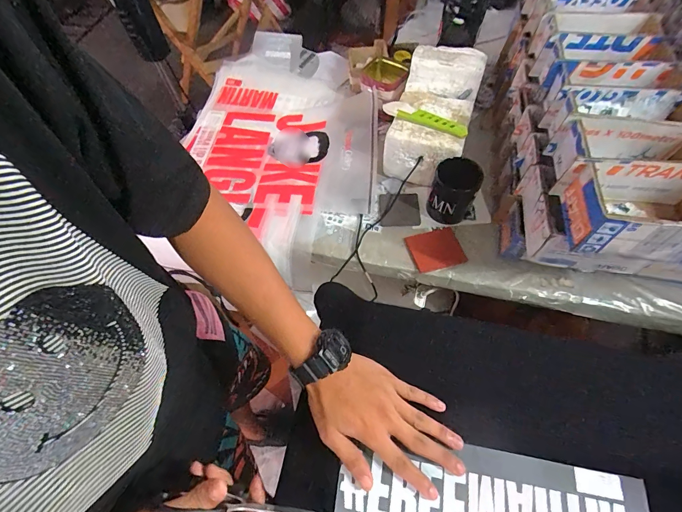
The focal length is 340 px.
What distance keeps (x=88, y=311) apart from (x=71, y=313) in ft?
0.034

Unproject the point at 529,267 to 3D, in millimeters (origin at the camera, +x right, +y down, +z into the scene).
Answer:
(327, 20, 598)

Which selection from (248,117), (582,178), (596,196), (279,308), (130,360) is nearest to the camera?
(130,360)

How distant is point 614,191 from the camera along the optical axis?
1.489ft

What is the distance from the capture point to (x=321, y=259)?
0.654 meters

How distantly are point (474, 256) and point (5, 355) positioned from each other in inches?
24.76

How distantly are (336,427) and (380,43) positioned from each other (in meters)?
0.878

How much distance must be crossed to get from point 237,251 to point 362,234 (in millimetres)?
348

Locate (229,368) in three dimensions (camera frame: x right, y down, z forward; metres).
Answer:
(-0.178, 0.179, 0.550)

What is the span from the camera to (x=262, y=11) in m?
2.085

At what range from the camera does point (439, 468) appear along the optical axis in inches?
13.89

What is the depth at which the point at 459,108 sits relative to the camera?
647mm

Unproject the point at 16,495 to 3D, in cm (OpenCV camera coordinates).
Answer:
(-20.4, 15.0, 21.6)

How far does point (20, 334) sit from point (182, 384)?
24.5 cm

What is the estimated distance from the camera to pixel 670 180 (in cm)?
42.6

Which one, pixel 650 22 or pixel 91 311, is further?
pixel 650 22

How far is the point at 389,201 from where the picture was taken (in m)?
0.692

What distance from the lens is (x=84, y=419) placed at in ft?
0.838

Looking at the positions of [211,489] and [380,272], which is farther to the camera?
[380,272]

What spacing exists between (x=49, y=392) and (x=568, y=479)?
0.452 metres

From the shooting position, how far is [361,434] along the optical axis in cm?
34.7

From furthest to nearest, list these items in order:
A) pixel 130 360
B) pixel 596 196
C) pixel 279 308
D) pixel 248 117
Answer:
pixel 248 117
pixel 596 196
pixel 279 308
pixel 130 360

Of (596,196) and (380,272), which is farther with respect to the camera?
(380,272)
